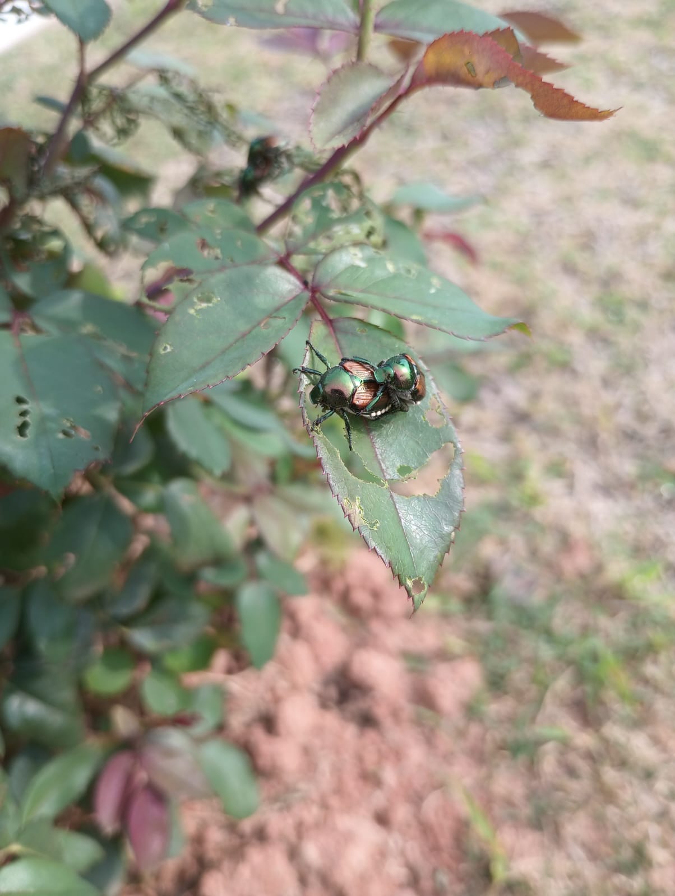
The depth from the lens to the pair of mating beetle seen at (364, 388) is 15.2 centimetres.
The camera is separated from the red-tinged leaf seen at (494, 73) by 14.5 centimetres.
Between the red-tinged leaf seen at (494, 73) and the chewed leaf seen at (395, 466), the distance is 5.6 centimetres.
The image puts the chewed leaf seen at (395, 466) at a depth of 15.0 centimetres.
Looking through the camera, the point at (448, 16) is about 16.8 centimetres away.
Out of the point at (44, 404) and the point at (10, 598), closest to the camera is the point at (44, 404).
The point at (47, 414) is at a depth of 15.7 centimetres.
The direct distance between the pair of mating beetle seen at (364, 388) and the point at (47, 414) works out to 4.8 centimetres.
